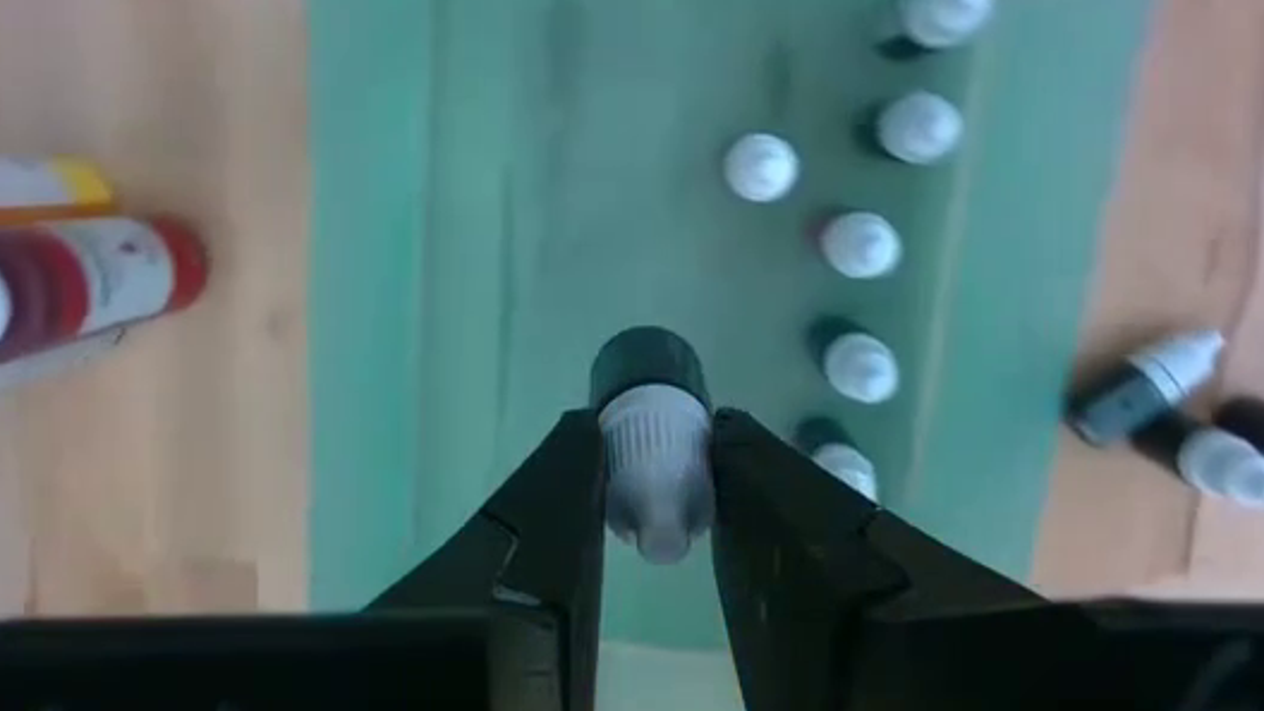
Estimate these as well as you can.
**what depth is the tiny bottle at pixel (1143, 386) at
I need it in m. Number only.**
0.23

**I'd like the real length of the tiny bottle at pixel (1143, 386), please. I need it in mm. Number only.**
51

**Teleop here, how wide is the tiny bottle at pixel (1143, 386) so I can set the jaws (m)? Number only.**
0.02

